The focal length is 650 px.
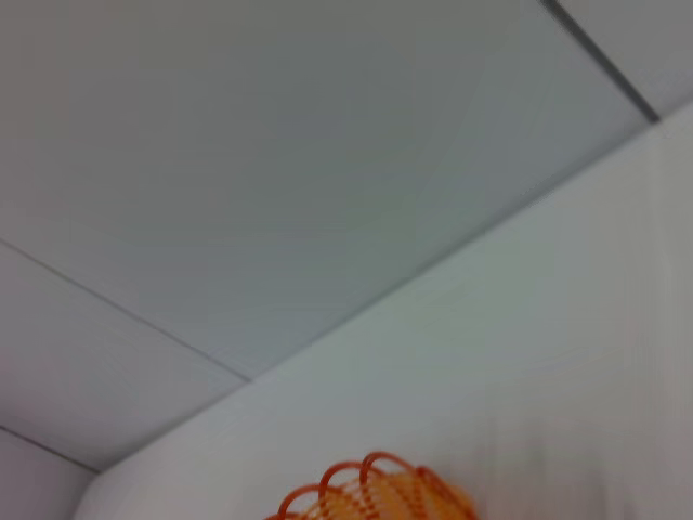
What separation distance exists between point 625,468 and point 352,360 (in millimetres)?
247

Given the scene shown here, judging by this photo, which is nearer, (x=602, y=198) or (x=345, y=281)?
(x=602, y=198)

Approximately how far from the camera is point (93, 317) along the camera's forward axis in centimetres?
57.1

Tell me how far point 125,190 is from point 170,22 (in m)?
0.138

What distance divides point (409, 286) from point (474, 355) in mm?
111

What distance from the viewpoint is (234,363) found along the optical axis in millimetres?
595

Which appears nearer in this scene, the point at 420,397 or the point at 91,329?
the point at 420,397

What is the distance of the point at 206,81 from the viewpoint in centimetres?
37.3

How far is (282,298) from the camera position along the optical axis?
1.685 feet

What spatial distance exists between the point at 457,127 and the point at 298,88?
9.3cm

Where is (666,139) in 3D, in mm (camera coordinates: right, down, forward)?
(162, -63, 343)

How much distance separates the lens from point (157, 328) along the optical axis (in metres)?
0.569

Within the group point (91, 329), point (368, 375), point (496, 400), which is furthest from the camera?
point (91, 329)

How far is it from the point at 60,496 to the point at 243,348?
0.453 meters

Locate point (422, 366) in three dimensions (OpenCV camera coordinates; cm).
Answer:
(4.3, 6.5, 40.4)

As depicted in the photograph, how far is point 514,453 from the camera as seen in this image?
30.7 centimetres

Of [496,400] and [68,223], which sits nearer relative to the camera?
[496,400]

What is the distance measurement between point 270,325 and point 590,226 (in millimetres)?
283

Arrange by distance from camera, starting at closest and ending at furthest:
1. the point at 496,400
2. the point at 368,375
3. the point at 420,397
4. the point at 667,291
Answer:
the point at 667,291
the point at 496,400
the point at 420,397
the point at 368,375

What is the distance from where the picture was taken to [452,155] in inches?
15.39

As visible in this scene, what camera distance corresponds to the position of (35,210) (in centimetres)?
47.5

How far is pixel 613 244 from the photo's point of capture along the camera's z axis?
33.1 centimetres

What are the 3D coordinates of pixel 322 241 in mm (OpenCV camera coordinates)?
(-22, -14, 459)
